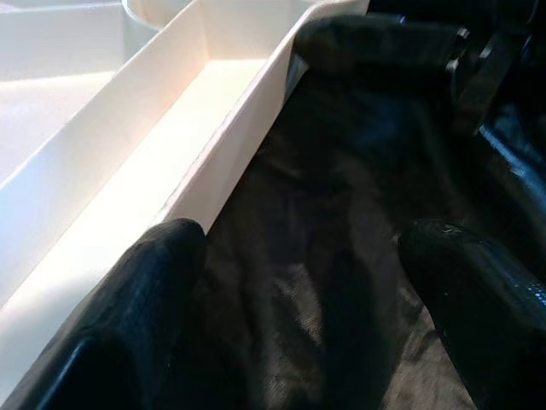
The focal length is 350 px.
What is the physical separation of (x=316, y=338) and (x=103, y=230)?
9.3 cm

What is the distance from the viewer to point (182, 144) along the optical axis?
0.165 metres

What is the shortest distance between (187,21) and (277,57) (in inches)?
2.93

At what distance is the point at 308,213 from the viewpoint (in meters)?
0.139

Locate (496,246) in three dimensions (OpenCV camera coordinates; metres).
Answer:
(0.047, 0.009, 0.073)

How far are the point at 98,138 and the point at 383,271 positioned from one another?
13.1 cm

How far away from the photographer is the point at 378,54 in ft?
0.415

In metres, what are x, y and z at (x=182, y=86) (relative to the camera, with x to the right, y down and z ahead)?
(-0.051, -0.065, 0.190)

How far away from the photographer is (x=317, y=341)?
0.367 ft

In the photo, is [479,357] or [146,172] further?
[146,172]

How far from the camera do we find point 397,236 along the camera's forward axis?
13.2 cm

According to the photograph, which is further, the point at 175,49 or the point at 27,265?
the point at 175,49

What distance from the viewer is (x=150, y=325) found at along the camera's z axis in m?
0.063

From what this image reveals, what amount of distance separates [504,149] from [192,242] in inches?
5.18

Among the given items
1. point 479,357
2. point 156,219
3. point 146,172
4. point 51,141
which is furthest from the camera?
point 146,172

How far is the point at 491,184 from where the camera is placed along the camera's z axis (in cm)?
13.7

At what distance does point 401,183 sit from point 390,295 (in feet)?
0.163

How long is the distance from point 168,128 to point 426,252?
0.137m

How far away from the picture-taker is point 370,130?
16.2 centimetres

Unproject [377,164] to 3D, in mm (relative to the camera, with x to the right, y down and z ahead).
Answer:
(44, -17, 151)

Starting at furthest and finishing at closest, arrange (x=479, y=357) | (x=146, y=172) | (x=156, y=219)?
(x=146, y=172), (x=156, y=219), (x=479, y=357)

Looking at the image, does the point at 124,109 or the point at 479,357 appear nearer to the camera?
the point at 479,357

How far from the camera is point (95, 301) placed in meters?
0.061
